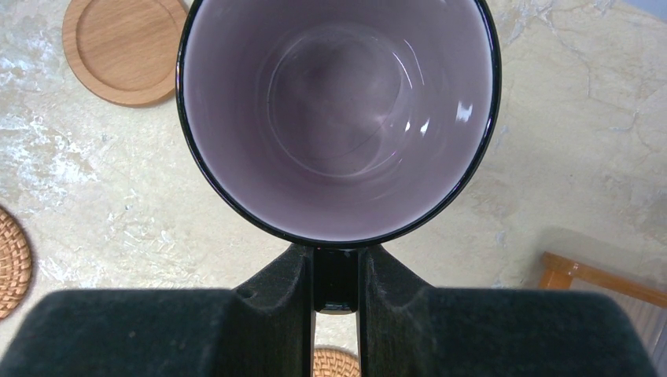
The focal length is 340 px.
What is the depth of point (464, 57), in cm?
10.3
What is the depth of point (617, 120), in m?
0.278
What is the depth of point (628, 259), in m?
0.290
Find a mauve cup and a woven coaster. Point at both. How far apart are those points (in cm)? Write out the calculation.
Mauve cup: at (339, 93), depth ~ 14.2 cm
Woven coaster: at (15, 250), depth ~ 24.5 cm
Offset in the image plane ~ 24.9 cm
Depth offset = 24.5 - 14.2 = 10.3 cm
Distance = sqrt(offset in the image plane**2 + depth offset**2) = sqrt(24.9**2 + 10.3**2) = 26.9 cm
